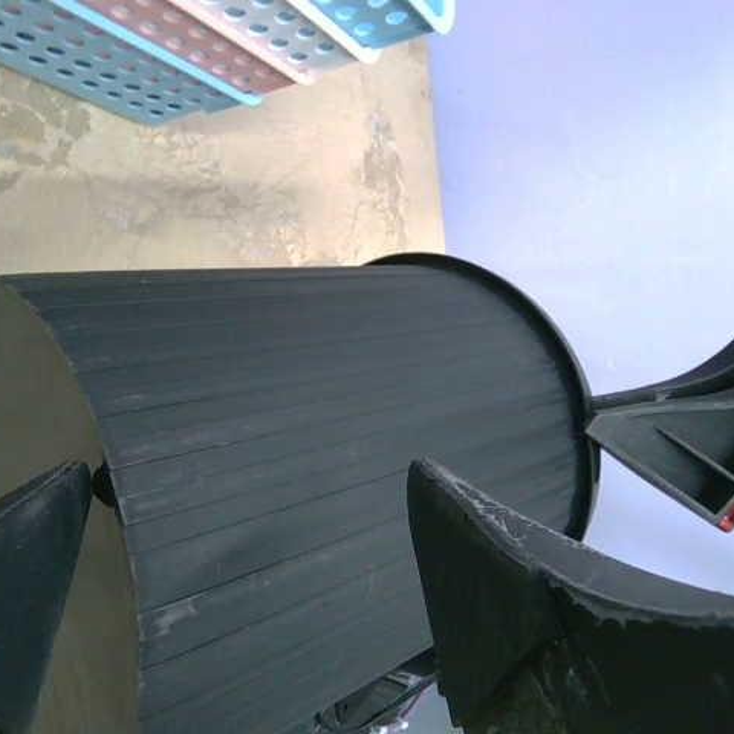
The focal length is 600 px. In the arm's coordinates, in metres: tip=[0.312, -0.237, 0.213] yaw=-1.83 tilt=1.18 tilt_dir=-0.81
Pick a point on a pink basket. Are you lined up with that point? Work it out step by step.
Pink basket: pixel (159, 22)
Where the gripper would land, going straight down: (172, 466)
Gap right in the picture ≈ 0.045 m, ignoring height (the point only appears left of the landing spot because of the viewpoint)
Gap up in the picture ≈ 0.182 m
Picture right, in the arm's axes = (cos(yaw), sin(yaw)) = (cos(-1.83), sin(-1.83)) = (-0.256, -0.967)
Picture up, in the arm's axes = (-sin(yaw), cos(yaw)) = (0.967, -0.256)
Move = gap right · picture right + gap up · picture up = 0.045 · (-0.256, -0.967) + 0.182 · (0.967, -0.256) = (0.164, -0.090) m
New position = tip + move = (0.312, -0.237) + (0.164, -0.090) = (0.476, -0.327) m
Distance to move = √(0.164² + (-0.090)²) = 0.187 m
Lined up (within 0.02 m)? 0.187 ≥ 0.02, so no
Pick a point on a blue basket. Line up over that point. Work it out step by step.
Blue basket: pixel (381, 23)
Where the gripper would land, going straight down: (172, 466)
Gap right in the picture ≈ 0.104 m
Gap up in the picture ≈ 0.183 m
Picture right, in the arm's axes = (cos(yaw), sin(yaw)) = (cos(-1.83), sin(-1.83)) = (-0.256, -0.967)
Picture up, in the arm's axes = (-sin(yaw), cos(yaw)) = (0.967, -0.256)
Move = gap right · picture right + gap up · picture up = 0.104 · (-0.256, -0.967) + 0.183 · (0.967, -0.256) = (0.150, -0.147) m
New position = tip + move = (0.312, -0.237) + (0.150, -0.147) = (0.462, -0.384) m
Distance to move = √(0.150² + (-0.147)²) = 0.210 m
Lined up to begin with (within 0.02 m)? 0.210 ≥ 0.02, so no
